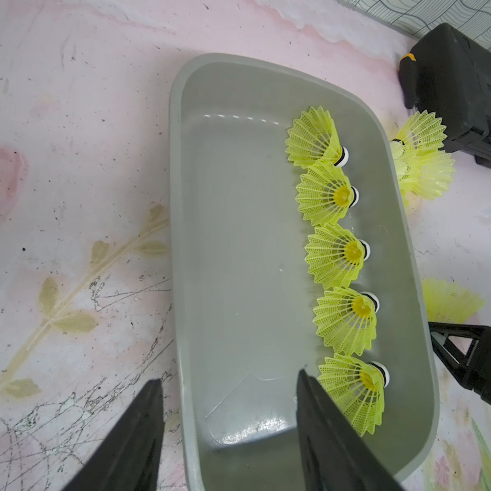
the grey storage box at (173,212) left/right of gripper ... left
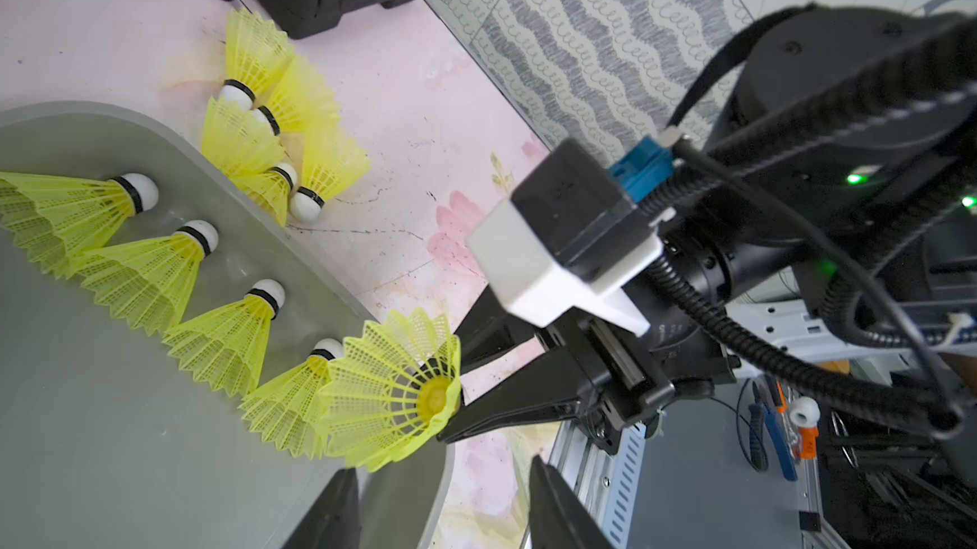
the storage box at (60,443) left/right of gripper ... left
